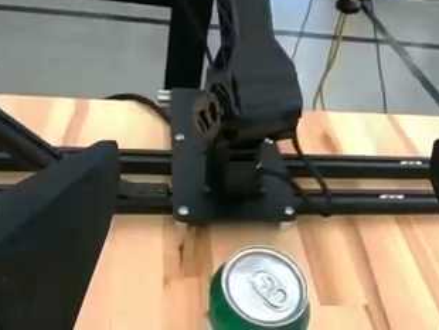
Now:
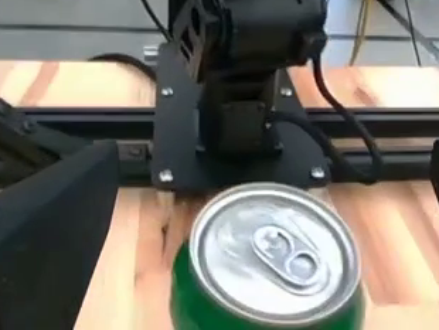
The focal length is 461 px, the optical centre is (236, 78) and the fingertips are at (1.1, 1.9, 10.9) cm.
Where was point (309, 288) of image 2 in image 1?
[282, 307]
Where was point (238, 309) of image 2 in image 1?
[247, 317]
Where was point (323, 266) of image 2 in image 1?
[290, 296]
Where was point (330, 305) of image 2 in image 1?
[292, 316]
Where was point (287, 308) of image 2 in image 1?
[271, 317]
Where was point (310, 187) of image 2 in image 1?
[283, 221]
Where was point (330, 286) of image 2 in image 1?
[292, 306]
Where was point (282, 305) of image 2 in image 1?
[268, 316]
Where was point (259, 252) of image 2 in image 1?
[258, 287]
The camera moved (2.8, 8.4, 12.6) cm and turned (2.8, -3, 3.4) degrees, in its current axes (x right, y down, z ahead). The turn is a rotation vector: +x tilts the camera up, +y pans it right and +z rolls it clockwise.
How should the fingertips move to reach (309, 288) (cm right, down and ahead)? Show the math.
Same point in image 1: (282, 307)
Lens distortion: small
With the camera's turn undone = (282, 307) rotated by (-2.8, 3, -3.4) degrees = (323, 334)
Shift in y = 334 - 288 = 46 px
Pixels from centre = 334 - 78 = 256 px
Depth = (focal length * move down - pixels from centre * move ahead) / shift = (461 * 8.4 - 256 * 12.6) / 46 = (3872.4 - 3225.6) / 46 = 646.8 / 46 = 14.1 cm
Right of the camera = (x - centre x) * depth / focal length = (309 - 236) * 14.1 / 461 = 2.2 cm
Down from the camera = (y - centre y) * depth / focal length = (288 - 78) * 14.1 / 461 = 6.4 cm
Offset = (right, down, depth) - fingertips = (2.2, 6.4, 14.1) - (1.1, 1.9, 10.9) = (1.1, 4.5, 3.2) cm
Would closing now pinch that exact spot? no
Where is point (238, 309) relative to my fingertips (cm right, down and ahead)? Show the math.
Same point in image 1: (247, 317)
Lens distortion: small
With the camera's turn undone = (247, 317) rotated by (-2.8, 3, -3.4) degrees = (287, 345)
Shift in x = 287 - 238 = 49 px
Pixels from centre = 287 - 236 = 51 px
Depth = (focal length * move right - pixels from centre * move ahead) / shift = (461 * 2.8 - 51 * 12.6) / 49 = (1290.8 - 642.6) / 49 = 648.2 / 49 = 13.2 cm
Right of the camera = (x - centre x) * depth / focal length = (238 - 236) * 13.2 / 461 = 0.1 cm
Down from the camera = (y - centre y) * depth / focal length = (309 - 78) * 13.2 / 461 = 6.6 cm
Offset = (right, down, depth) - fingertips = (0.1, 6.6, 13.2) - (1.1, 1.9, 10.9) = (-1.0, 4.7, 2.3) cm
Would closing now pinch that exact spot? no
